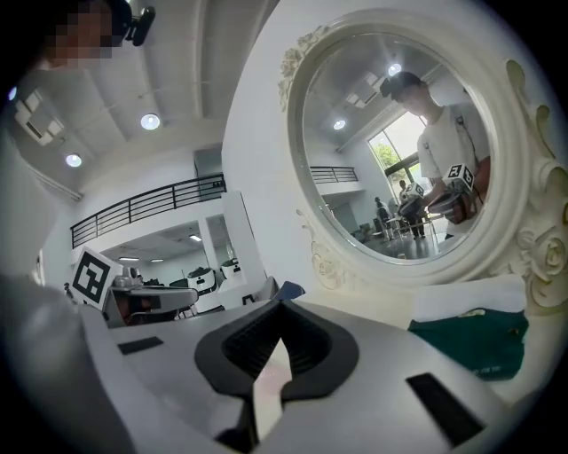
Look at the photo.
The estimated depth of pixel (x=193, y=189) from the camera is 311.3cm.
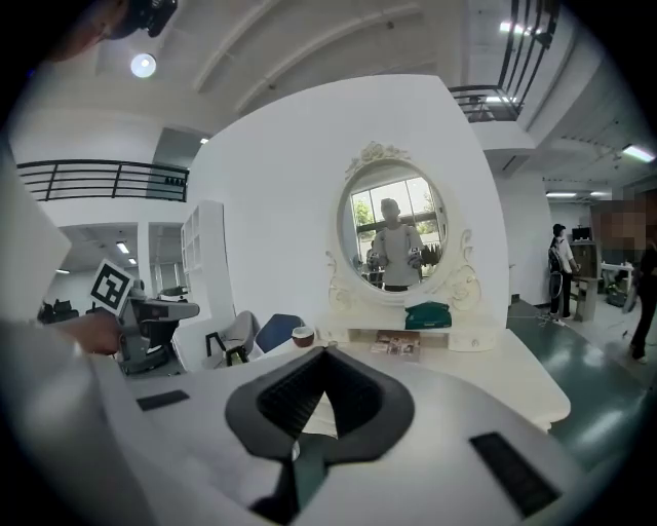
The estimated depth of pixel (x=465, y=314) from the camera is 44.5cm.
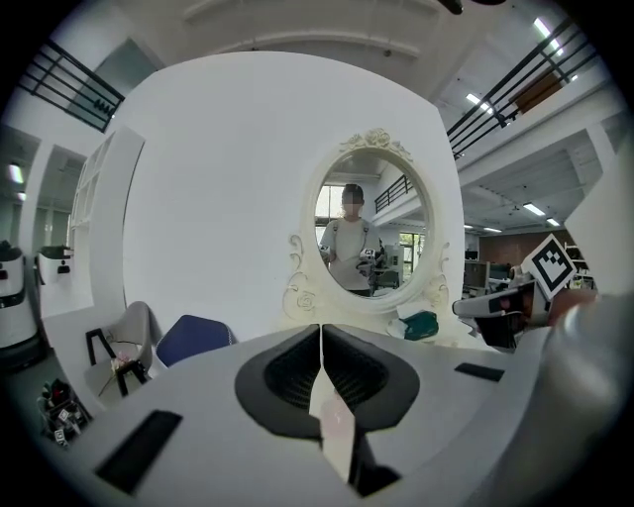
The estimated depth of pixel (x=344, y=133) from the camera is 48.5cm.
